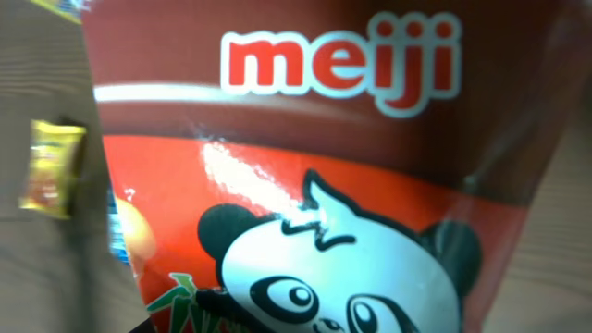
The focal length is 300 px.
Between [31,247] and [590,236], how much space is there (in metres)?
0.628

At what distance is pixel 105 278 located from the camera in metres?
0.374

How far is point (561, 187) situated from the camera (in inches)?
8.72

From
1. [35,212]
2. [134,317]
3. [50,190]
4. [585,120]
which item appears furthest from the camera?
[35,212]

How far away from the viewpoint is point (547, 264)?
0.222 meters

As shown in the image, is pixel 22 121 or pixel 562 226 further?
pixel 22 121

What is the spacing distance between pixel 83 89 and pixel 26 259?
10.23 inches

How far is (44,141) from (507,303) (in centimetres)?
53.2

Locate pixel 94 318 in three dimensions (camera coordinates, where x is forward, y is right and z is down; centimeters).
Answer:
(37.7, -25.2, 19.5)

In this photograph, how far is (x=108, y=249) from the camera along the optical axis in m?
0.374

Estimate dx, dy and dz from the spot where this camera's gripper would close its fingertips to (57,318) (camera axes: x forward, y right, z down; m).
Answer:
(0.306, -0.317, 0.172)

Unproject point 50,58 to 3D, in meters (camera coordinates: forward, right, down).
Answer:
(0.431, -0.352, -0.154)

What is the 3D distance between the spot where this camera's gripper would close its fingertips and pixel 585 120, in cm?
25.7

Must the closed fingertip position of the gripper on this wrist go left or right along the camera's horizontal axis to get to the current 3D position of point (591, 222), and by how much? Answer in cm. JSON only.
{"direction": "right", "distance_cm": 21.5}

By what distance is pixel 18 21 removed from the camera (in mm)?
461

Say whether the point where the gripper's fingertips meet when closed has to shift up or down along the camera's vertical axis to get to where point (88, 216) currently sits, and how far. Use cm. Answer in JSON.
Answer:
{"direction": "down", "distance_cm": 3.3}

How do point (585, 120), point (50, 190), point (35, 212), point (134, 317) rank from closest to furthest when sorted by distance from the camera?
point (585, 120), point (134, 317), point (50, 190), point (35, 212)

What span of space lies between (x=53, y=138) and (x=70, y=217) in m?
0.108

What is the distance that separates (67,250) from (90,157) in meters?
0.130

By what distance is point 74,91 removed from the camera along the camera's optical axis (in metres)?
0.410

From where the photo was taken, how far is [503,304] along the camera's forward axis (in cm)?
23.0

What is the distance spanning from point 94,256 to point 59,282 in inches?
3.03

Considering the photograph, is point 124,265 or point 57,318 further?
point 57,318

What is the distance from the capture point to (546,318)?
22.1 centimetres

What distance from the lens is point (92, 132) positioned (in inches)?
15.47

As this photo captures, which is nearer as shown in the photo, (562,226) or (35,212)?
(562,226)

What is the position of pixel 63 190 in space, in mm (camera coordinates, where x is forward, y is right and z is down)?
(392, -303, 33)
